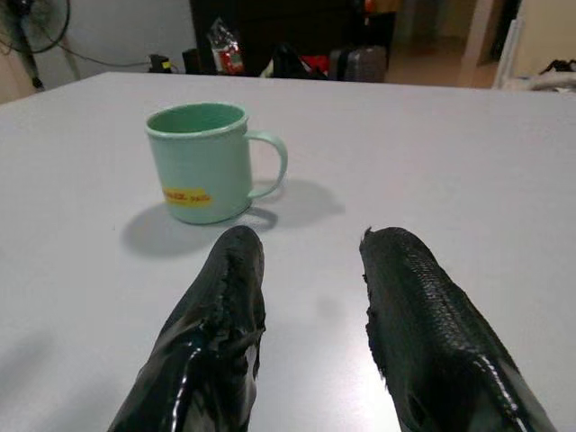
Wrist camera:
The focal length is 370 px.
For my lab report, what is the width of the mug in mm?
94 mm
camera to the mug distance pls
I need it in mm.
259 mm
